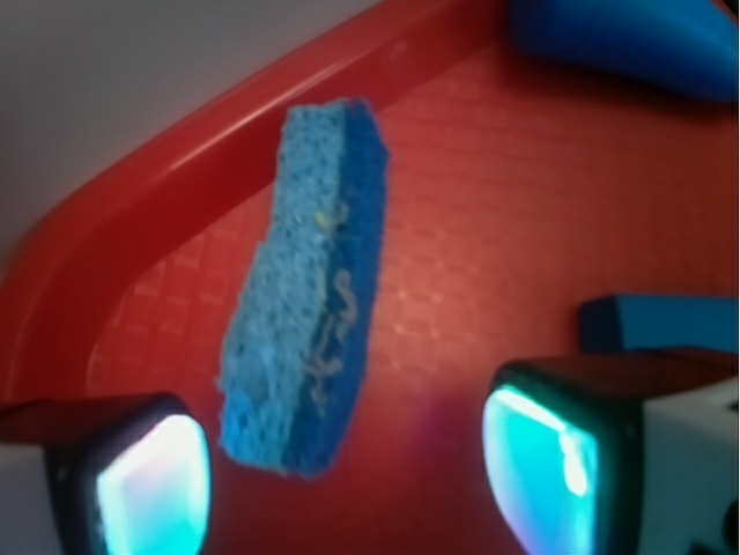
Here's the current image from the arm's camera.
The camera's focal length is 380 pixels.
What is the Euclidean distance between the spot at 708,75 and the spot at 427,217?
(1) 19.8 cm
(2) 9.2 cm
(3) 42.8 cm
(2) 9.2 cm
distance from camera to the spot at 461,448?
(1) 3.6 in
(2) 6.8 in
(1) 3.6 in
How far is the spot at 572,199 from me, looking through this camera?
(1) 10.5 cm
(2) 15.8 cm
(1) 10.5 cm
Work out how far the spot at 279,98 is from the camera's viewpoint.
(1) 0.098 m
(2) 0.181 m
(1) 0.098 m
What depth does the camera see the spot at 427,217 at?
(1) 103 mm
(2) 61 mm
(1) 103 mm
